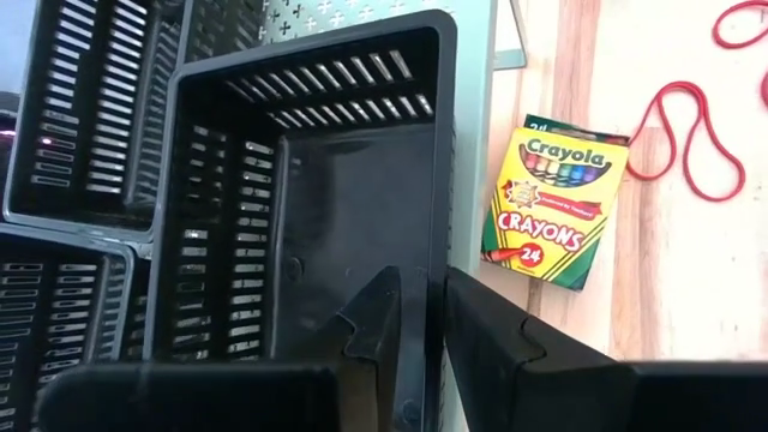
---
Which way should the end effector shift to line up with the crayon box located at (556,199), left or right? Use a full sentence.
To grasp the crayon box located at (556,199), the jaws have to slide right.

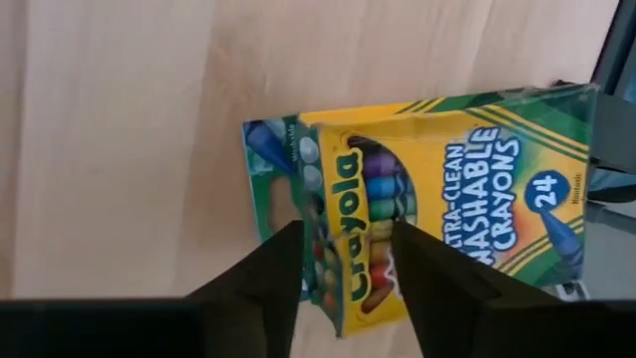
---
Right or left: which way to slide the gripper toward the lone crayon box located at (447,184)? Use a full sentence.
For alignment with the lone crayon box located at (447,184), the direction of travel is right.

